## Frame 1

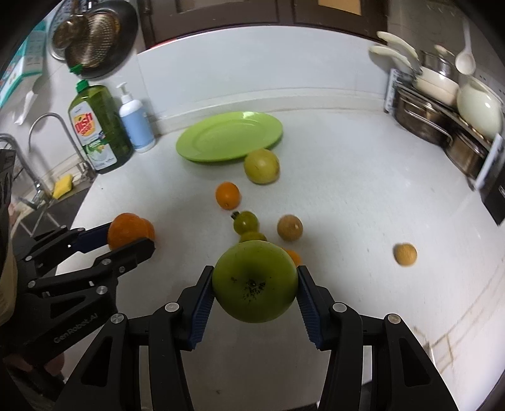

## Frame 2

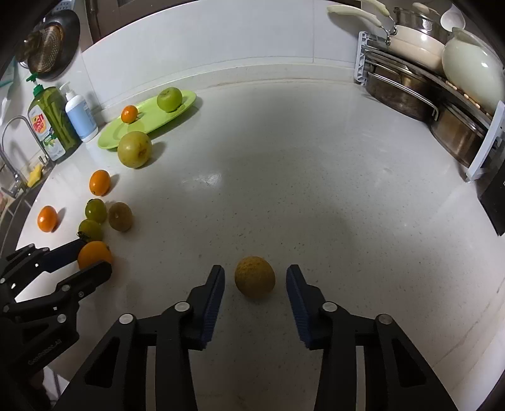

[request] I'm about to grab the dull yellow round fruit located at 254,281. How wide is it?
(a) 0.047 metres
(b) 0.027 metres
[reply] (b)
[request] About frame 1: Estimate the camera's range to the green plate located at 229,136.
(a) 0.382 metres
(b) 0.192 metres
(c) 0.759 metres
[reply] (a)
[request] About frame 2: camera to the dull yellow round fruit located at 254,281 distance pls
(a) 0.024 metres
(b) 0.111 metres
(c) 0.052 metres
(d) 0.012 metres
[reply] (b)
